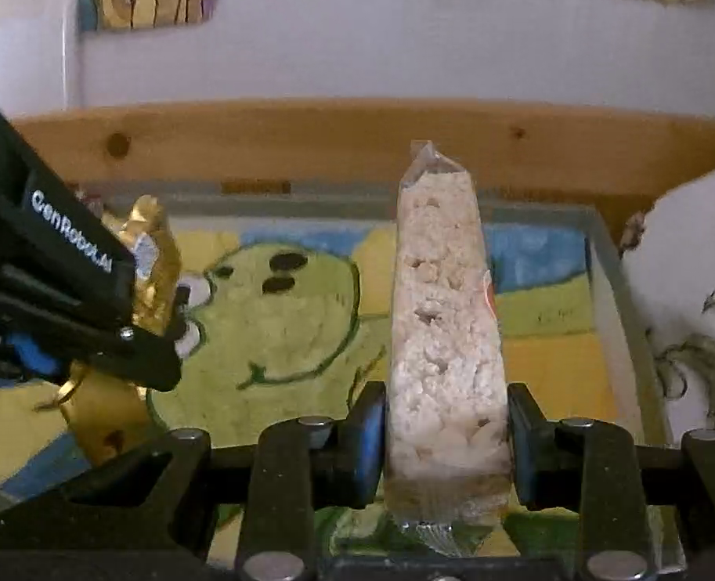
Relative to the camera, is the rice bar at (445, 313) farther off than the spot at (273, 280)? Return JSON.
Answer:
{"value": false}
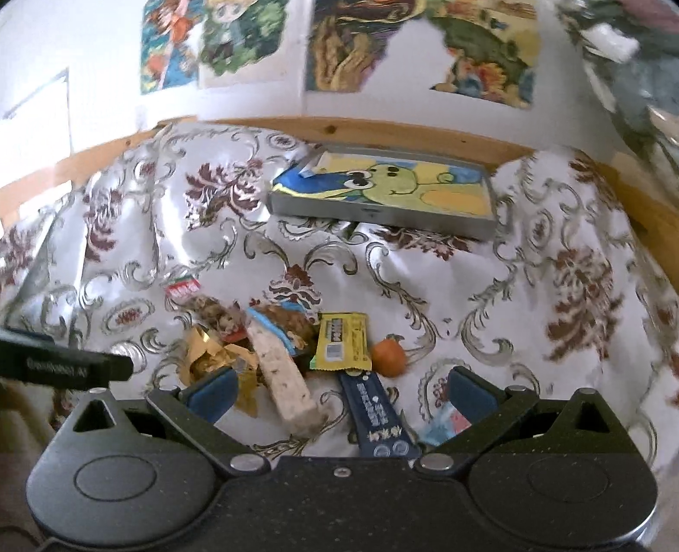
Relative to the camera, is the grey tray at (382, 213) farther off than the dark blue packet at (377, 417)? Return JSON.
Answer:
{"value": true}
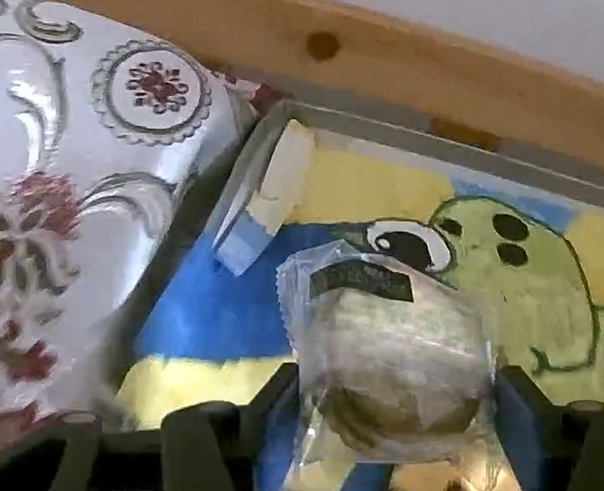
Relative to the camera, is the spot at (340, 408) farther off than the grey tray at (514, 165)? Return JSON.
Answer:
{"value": false}
